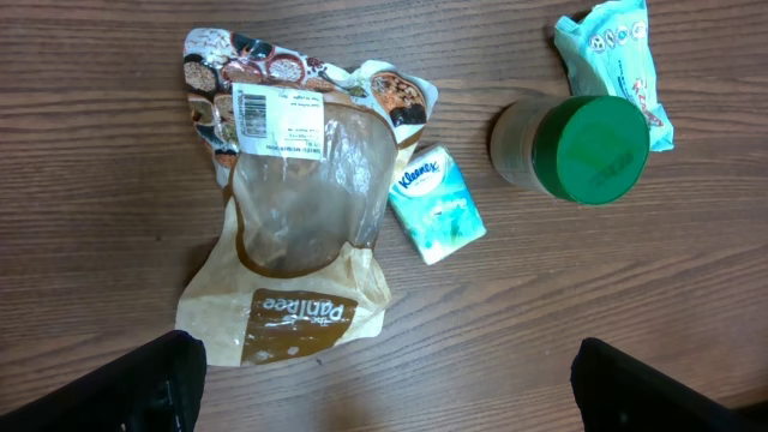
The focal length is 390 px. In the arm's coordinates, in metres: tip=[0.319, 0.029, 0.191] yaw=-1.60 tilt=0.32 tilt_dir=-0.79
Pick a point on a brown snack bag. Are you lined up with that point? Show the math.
Brown snack bag: at (310, 126)
Going straight down, the gripper lands at: (328, 213)
Gap right in the picture ~ -0.011 m
Gap up in the picture ~ 0.055 m
Picture right, in the arm's axes = (cos(yaw), sin(yaw)) = (cos(-1.60), sin(-1.60)) = (-0.029, -1.000)
Picture up, in the arm's axes = (-sin(yaw), cos(yaw)) = (1.000, -0.029)
Move = gap right * picture right + gap up * picture up = -0.011 * (-0.029, -1.000) + 0.055 * (1.000, -0.029) = (0.055, 0.009) m
Goal = tip + move = (0.319, 0.029) + (0.055, 0.009) = (0.374, 0.038) m
Distance to move = sqrt(0.055**2 + 0.009**2) = 0.056 m
Lined up (within 0.02 m)? 0.056 >= 0.02, so no
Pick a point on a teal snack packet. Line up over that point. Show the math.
Teal snack packet: at (601, 43)
Going straight down, the gripper lands at: (328, 213)
Gap right in the picture ~ 0.199 m
Gap up in the picture ~ 0.116 m
Picture right, in the arm's axes = (cos(yaw), sin(yaw)) = (cos(-1.60), sin(-1.60)) = (-0.029, -1.000)
Picture up, in the arm's axes = (-sin(yaw), cos(yaw)) = (1.000, -0.029)
Move = gap right * picture right + gap up * picture up = 0.199 * (-0.029, -1.000) + 0.116 * (1.000, -0.029) = (0.110, -0.202) m
Goal = tip + move = (0.319, 0.029) + (0.110, -0.202) = (0.429, -0.173) m
Distance to move = sqrt(0.110**2 + (-0.202)**2) = 0.230 m
Lined up already (within 0.02 m)? 0.230 >= 0.02, so no
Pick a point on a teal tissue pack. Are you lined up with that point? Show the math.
Teal tissue pack: at (430, 198)
Going straight down, the gripper lands at: (328, 213)
Gap right in the picture ~ 0.072 m
Gap up in the picture ~ 0.006 m
Picture right, in the arm's axes = (cos(yaw), sin(yaw)) = (cos(-1.60), sin(-1.60)) = (-0.029, -1.000)
Picture up, in the arm's axes = (-sin(yaw), cos(yaw)) = (1.000, -0.029)
Move = gap right * picture right + gap up * picture up = 0.072 * (-0.029, -1.000) + 0.006 * (1.000, -0.029) = (0.004, -0.072) m
Goal = tip + move = (0.319, 0.029) + (0.004, -0.072) = (0.323, -0.043) m
Distance to move = sqrt(0.004**2 + (-0.072)**2) = 0.072 m
Lined up (within 0.02 m)? 0.072 >= 0.02, so no
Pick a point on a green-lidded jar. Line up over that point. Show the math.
Green-lidded jar: at (569, 143)
Going straight down, the gripper lands at: (328, 213)
Gap right in the picture ~ 0.138 m
Gap up in the picture ~ 0.047 m
Picture right, in the arm's axes = (cos(yaw), sin(yaw)) = (cos(-1.60), sin(-1.60)) = (-0.029, -1.000)
Picture up, in the arm's axes = (-sin(yaw), cos(yaw)) = (1.000, -0.029)
Move = gap right * picture right + gap up * picture up = 0.138 * (-0.029, -1.000) + 0.047 * (1.000, -0.029) = (0.043, -0.139) m
Goal = tip + move = (0.319, 0.029) + (0.043, -0.139) = (0.362, -0.110) m
Distance to move = sqrt(0.043**2 + (-0.139)**2) = 0.145 m
Lined up already (within 0.02 m)? 0.145 >= 0.02, so no
